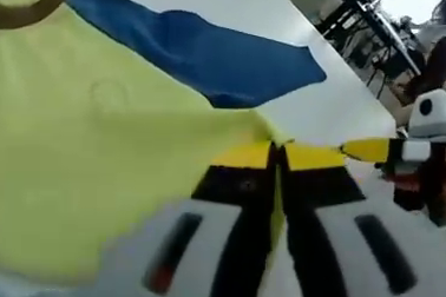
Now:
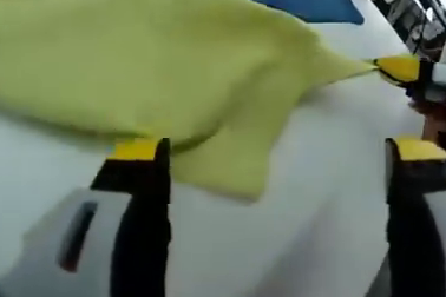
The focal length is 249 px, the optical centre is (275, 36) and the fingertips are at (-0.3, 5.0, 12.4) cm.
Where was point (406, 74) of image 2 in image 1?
[375, 156]
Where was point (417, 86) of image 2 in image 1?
[386, 164]
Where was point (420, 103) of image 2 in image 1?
[390, 175]
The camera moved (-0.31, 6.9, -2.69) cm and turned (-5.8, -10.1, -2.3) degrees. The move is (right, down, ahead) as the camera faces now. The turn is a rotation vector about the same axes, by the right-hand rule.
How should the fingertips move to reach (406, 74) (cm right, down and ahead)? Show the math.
Match in image 1: (375, 156)
Lens distortion: too large to triangulate
Depth by eye ≈ 24.4 cm
Right of the camera ≈ 14.3 cm
Down from the camera ≈ 4.2 cm
From the fingertips = (right, down, depth) - fingertips = (14.3, 4.2, 24.4) - (-0.3, 5.0, 12.4) = (14.6, -0.8, 12.0) cm
Between the fingers? no
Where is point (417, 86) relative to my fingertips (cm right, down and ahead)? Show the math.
Match in image 1: (386, 164)
Lens distortion: too large to triangulate
Depth by eye ≈ 24.4 cm
Right of the camera ≈ 15.9 cm
Down from the camera ≈ 5.7 cm
From the fingertips = (right, down, depth) - fingertips = (15.9, 5.7, 24.4) - (-0.3, 5.0, 12.4) = (16.2, 0.7, 12.0) cm
Between the fingers? no
